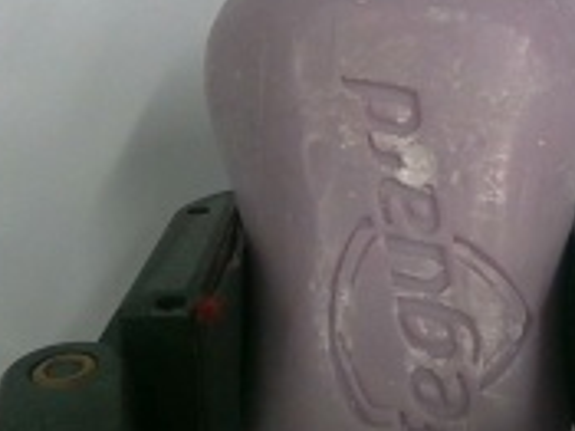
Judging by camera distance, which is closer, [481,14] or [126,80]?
[481,14]

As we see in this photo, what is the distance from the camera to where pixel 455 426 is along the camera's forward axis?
6.9cm

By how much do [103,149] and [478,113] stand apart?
0.273 feet

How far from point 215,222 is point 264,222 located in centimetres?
1.2

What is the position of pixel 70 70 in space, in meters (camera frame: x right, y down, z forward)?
(-0.040, -0.027, 0.137)

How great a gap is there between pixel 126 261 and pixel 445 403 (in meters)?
0.08

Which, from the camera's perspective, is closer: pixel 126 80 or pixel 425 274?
pixel 425 274

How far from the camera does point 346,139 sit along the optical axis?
74 millimetres

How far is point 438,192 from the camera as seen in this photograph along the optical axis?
0.236ft

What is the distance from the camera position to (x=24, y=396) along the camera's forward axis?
65 mm

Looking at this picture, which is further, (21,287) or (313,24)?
(21,287)

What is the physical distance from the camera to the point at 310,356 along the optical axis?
0.07 meters

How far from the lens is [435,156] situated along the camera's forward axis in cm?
7.2

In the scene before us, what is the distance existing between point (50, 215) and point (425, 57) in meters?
0.09

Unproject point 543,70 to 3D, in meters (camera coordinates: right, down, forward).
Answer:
(0.027, -0.015, 0.074)

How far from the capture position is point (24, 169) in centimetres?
13.6

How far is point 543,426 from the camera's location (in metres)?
0.07

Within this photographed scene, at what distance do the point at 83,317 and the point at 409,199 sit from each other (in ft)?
0.27

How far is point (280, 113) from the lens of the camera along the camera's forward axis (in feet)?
0.25

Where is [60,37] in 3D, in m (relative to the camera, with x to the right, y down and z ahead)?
(-0.042, -0.033, 0.138)
